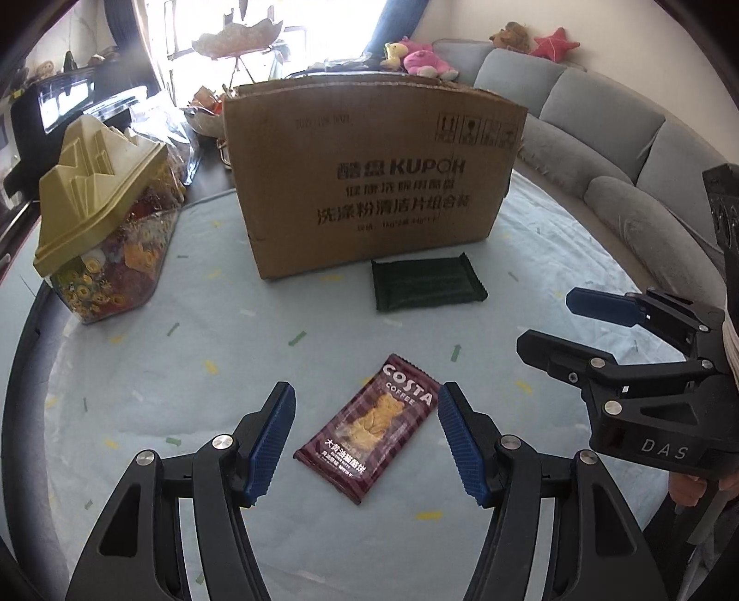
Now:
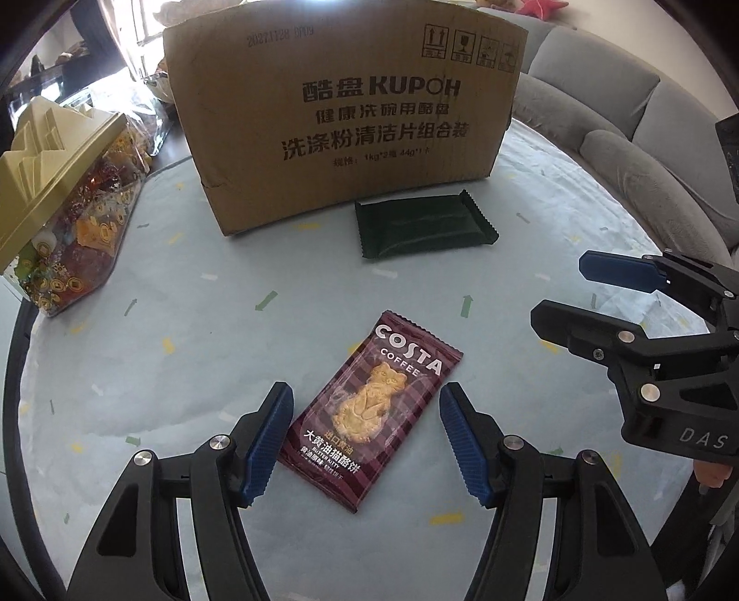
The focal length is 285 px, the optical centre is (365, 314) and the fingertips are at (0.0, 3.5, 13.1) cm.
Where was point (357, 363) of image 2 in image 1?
[367, 392]
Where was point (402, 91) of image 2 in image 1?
[416, 171]
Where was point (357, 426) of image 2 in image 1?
[365, 438]
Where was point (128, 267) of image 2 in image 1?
[169, 294]
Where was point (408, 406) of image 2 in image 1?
[404, 426]
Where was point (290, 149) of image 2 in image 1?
[323, 215]
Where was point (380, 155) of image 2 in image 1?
[395, 222]
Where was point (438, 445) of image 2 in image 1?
[426, 458]
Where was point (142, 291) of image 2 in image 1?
[184, 316]
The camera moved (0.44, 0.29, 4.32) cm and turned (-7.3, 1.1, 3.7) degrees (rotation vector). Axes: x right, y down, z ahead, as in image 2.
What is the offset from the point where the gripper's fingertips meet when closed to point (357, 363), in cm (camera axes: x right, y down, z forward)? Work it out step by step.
Same point in image 1: (367, 392)
Lens distortion: small
With the camera's turn undone = (367, 392) rotated by (7.3, -1.1, -3.7) degrees = (365, 354)
Shift in y = 354 - 363 = -9 px, too small to triangulate
Depth by eye ~ 12.9 cm
Right of the camera = (x - centre x) * depth / focal length = (357 - 365) * 12.9 / 285 = -0.4 cm
Down from the camera = (y - centre y) * depth / focal length = (363 - 314) * 12.9 / 285 = 2.2 cm
Offset = (right, down, depth) - fingertips = (-0.4, 2.2, 12.9) - (0.0, 3.5, 13.1) = (-0.4, -1.3, -0.2) cm
Between the fingers? maybe
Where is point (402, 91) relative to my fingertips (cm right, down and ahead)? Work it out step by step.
Same point in image 1: (416, 171)
Lens distortion: too large to triangulate
Depth by eye ~ 13.1 cm
Right of the camera ~ 2.2 cm
Down from the camera ~ -13.3 cm
Offset = (right, down, depth) - fingertips = (2.2, -13.3, 13.1) - (0.0, 3.5, 13.1) = (2.2, -16.8, 0.0) cm
Between the fingers? no
